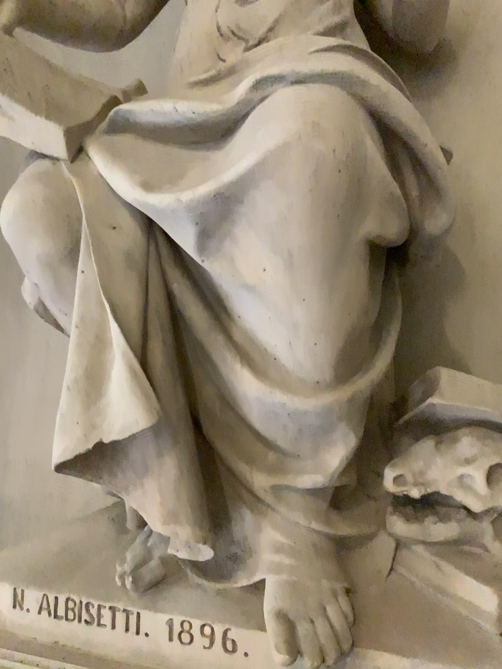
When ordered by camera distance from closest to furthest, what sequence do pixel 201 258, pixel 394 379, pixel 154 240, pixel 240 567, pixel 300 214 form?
pixel 300 214
pixel 201 258
pixel 154 240
pixel 240 567
pixel 394 379

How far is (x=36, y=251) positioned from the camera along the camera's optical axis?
1.26 m

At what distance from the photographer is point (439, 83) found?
215 cm

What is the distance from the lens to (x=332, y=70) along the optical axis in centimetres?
118

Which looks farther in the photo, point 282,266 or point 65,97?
point 65,97

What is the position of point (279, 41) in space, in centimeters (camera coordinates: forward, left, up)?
(154, -8, 80)

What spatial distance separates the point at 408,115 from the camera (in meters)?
1.17

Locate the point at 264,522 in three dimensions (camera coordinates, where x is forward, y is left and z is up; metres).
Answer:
(1.33, -0.03, -0.45)

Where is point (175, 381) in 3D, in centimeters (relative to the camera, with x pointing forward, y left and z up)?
(125, 17, -11)

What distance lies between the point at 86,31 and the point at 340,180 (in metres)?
1.27

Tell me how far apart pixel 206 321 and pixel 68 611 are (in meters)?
0.83

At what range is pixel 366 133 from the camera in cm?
112

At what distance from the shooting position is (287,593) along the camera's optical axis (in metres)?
1.21

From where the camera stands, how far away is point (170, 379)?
4.03ft

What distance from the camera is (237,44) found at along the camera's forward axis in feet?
5.39

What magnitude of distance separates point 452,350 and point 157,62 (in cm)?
153

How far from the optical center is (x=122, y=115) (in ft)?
4.42

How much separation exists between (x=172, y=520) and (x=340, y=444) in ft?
1.32

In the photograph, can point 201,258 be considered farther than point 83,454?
No

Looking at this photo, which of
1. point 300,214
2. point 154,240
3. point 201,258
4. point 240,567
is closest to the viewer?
point 300,214

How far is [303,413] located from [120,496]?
0.54 metres

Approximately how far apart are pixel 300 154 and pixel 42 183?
617 millimetres

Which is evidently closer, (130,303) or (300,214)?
(300,214)
